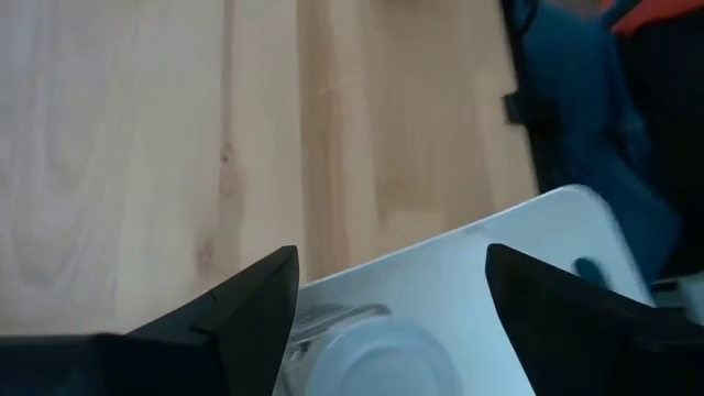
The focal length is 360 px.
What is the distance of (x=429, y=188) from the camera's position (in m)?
0.241

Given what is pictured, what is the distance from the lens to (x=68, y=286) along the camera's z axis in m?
0.162

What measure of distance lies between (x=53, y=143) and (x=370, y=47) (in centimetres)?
19.5

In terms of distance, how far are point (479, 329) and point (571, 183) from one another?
48.4 centimetres

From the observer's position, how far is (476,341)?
22.4 cm

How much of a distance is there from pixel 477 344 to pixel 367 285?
0.083 metres

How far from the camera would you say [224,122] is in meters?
0.205

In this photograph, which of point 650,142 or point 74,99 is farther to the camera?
point 650,142

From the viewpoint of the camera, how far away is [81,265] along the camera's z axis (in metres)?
0.166

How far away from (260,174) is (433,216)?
11.4cm

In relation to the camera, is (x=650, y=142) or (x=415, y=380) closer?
(x=415, y=380)

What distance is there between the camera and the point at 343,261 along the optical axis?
0.684 ft

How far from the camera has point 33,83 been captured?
0.582 ft

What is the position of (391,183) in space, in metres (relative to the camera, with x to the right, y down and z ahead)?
(0.023, -0.012, 0.232)

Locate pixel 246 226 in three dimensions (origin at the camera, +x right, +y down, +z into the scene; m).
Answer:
(-0.059, 0.013, 0.195)

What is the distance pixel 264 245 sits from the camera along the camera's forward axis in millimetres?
196

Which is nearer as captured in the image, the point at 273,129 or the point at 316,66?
the point at 273,129

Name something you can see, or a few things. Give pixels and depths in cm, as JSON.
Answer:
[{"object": "white jar lid", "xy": [378, 358], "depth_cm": 19.9}, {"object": "white tray", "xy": [550, 238], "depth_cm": 19.8}]
